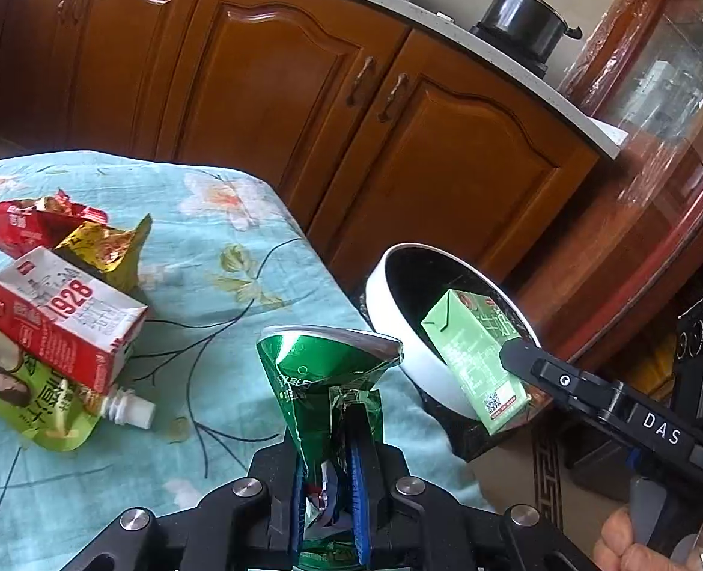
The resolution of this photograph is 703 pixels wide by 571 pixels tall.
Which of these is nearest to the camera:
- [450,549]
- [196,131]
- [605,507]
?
[450,549]

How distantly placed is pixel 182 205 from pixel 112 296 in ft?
0.54

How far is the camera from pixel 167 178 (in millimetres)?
342

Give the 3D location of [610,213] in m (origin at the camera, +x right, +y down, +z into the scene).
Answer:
(0.576, -0.173, 0.685)

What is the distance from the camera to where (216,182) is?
0.37 metres

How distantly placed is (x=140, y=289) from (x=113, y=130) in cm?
84.8

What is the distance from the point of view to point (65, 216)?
19.1cm

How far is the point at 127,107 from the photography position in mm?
758

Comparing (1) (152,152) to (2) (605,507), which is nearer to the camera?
(1) (152,152)

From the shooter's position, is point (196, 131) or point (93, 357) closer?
point (93, 357)

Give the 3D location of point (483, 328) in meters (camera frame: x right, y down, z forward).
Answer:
(0.080, 0.025, 0.216)

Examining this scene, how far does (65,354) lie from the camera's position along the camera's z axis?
14.5cm

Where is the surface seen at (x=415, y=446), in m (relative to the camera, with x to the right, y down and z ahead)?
(0.046, 0.110, 0.242)

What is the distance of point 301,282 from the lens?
31.4cm

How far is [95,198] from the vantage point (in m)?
0.28

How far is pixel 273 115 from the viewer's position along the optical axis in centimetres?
73.0

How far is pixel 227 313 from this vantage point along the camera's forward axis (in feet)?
0.84

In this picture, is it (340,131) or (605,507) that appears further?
(605,507)

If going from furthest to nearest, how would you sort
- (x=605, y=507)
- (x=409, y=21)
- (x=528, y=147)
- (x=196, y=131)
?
(x=605, y=507) → (x=196, y=131) → (x=528, y=147) → (x=409, y=21)

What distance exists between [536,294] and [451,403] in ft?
2.35

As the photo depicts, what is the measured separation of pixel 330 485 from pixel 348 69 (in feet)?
2.42

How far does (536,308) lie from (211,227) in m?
0.78
